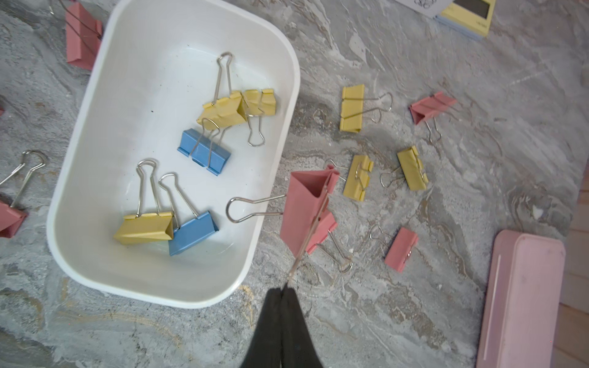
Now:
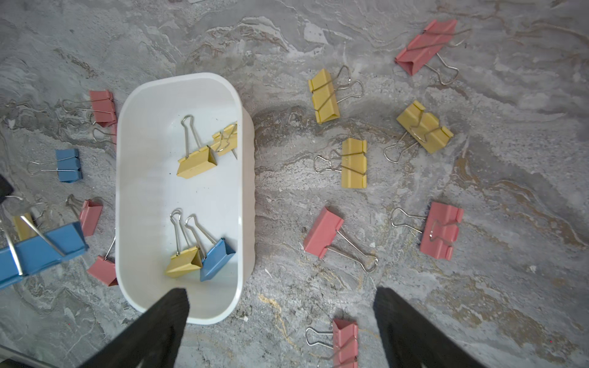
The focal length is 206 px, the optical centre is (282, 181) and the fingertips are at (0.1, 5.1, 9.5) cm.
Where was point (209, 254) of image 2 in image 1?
[186, 225]
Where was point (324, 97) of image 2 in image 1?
[356, 109]
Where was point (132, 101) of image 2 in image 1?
out of view
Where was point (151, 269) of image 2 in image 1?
[97, 226]
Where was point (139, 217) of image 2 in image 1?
[98, 151]
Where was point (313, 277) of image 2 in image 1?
[294, 270]
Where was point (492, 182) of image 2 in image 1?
[436, 223]
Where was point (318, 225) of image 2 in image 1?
[315, 223]
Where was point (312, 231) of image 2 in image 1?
[308, 227]
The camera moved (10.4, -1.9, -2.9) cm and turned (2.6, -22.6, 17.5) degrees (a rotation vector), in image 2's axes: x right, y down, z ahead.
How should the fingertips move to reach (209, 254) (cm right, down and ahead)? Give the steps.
Same point in image 1: (186, 225)
Lens distortion: small
Without the rotation = (186, 225) rotated by (-2.6, 22.6, -17.5) degrees = (289, 244)
Shift in x = 289 - 209 = 80 px
Pixels from centre = 289 - 282 = 7 px
Depth = (focal length × move right - pixels from centre × move ahead) / shift = (206 × 10.4 - 7 × (-2.9)) / 80 = (2142.4 - (-20.3)) / 80 = 2162.7 / 80 = 27.0 cm
Right of the camera ≈ -9.5 cm
Down from the camera ≈ 8.9 cm
Offset = (right, down, depth) - fingertips = (-9.5, 8.9, 27.0) - (0.1, 5.1, 9.5) = (-9.6, 3.8, 17.5) cm
Between the fingers? no
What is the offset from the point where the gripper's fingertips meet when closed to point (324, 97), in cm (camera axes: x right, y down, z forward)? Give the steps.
Same point in image 1: (356, 109)
Lens distortion: small
Without the rotation = (356, 109) rotated by (-2.6, 22.6, -17.5) degrees = (432, 67)
Shift in x = 432 - 324 = 108 px
Pixels from centre = 432 - 282 = 150 px
Depth = (focal length × move right - pixels from centre × move ahead) / shift = (206 × 10.4 - 150 × (-2.9)) / 108 = (2142.4 - (-435)) / 108 = 2577.4 / 108 = 23.9 cm
Right of the camera ≈ 4.9 cm
Down from the camera ≈ -9.1 cm
Offset = (right, down, depth) - fingertips = (4.9, -9.1, 23.9) - (0.1, 5.1, 9.5) = (4.8, -14.2, 14.4) cm
Between the fingers? no
